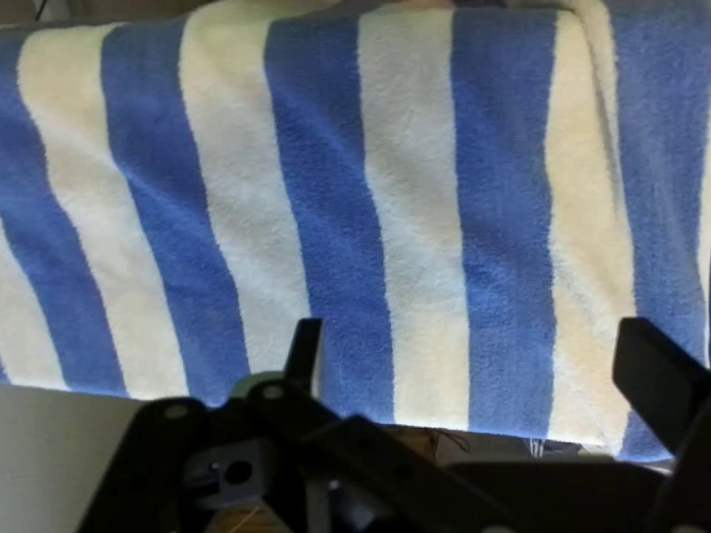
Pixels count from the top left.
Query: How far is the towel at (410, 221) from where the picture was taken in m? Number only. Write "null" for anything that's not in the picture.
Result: 0.419
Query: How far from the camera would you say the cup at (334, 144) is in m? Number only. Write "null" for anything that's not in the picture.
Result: null
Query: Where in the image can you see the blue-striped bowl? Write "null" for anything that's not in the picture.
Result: null
